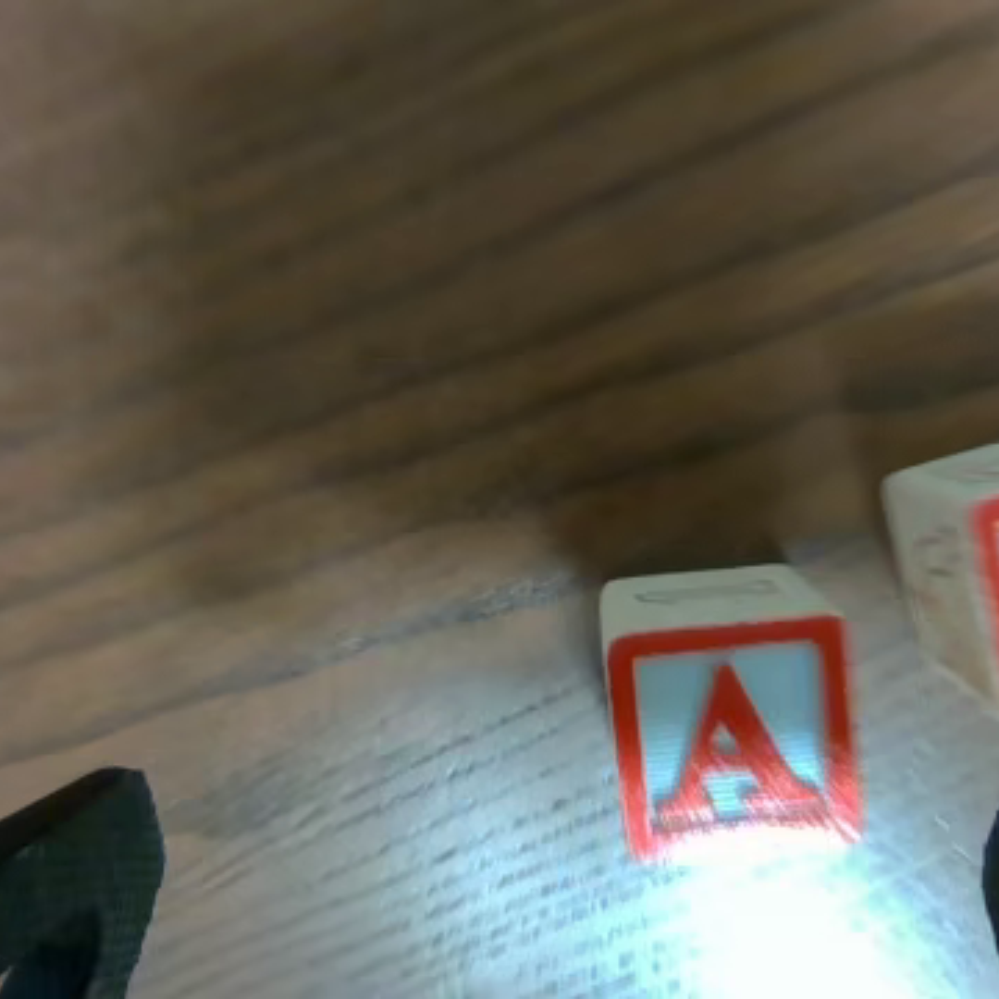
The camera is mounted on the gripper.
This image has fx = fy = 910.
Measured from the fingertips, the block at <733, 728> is 26 millimetres away.
